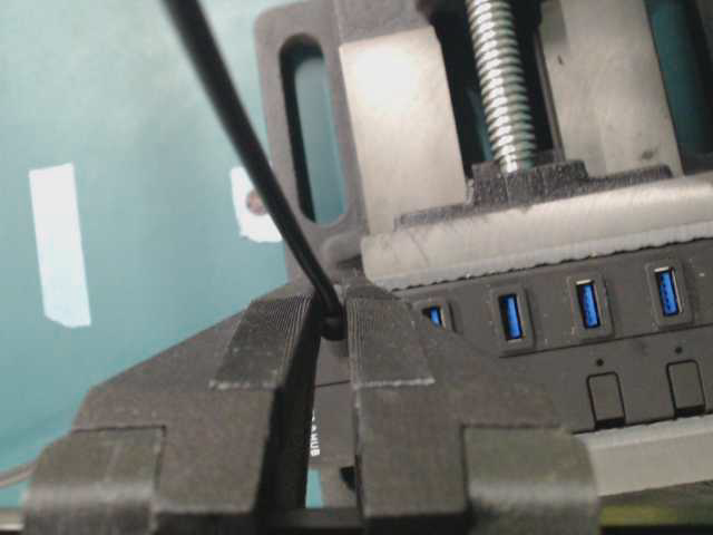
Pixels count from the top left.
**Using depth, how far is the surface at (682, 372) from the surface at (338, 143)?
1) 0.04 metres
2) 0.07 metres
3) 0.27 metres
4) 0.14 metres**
4

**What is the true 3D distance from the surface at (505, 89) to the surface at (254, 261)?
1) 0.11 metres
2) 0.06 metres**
1

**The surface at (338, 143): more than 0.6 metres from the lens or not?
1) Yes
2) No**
2

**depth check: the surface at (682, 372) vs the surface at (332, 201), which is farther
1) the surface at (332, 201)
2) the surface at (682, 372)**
1

